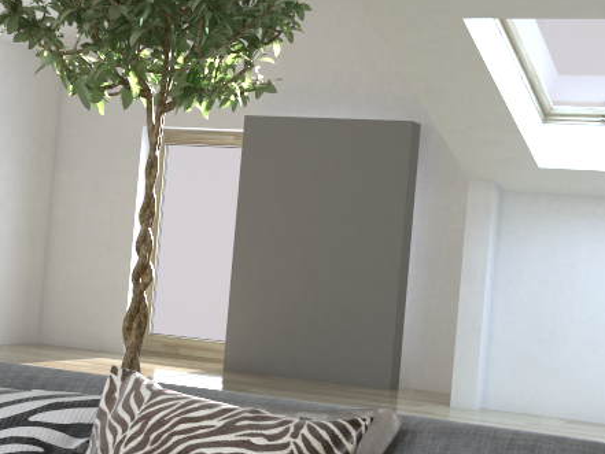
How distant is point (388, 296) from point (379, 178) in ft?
3.26

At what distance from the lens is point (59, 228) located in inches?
478

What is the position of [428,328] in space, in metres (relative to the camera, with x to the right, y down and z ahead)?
(1.07, 0.86, 10.25)

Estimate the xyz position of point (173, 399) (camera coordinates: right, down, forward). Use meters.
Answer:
(-0.23, 0.31, 2.22)

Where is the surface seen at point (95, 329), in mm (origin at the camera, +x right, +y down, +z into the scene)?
(-1948, 984, 11856)

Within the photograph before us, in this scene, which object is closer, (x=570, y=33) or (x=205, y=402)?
(x=205, y=402)

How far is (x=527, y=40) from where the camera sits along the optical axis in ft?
25.8

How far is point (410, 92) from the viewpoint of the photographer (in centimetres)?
1048

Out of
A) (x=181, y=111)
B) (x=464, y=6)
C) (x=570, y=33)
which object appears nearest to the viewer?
(x=464, y=6)

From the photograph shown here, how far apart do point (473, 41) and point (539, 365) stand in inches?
109

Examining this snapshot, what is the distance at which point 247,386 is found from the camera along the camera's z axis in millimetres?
9497

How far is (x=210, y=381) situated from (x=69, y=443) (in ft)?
23.5

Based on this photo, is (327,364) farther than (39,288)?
No

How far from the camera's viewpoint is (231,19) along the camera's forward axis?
2.93 m

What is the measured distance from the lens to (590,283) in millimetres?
8771

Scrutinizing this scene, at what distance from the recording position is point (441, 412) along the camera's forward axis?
8.64 meters

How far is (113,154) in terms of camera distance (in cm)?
1190

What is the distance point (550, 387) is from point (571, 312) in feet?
1.91

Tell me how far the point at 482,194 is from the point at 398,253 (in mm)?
1268

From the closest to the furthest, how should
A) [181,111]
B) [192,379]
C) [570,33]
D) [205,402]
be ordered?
[205,402]
[570,33]
[192,379]
[181,111]

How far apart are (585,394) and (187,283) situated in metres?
4.35

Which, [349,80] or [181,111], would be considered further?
[181,111]

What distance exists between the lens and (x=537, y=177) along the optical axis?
8.77 meters
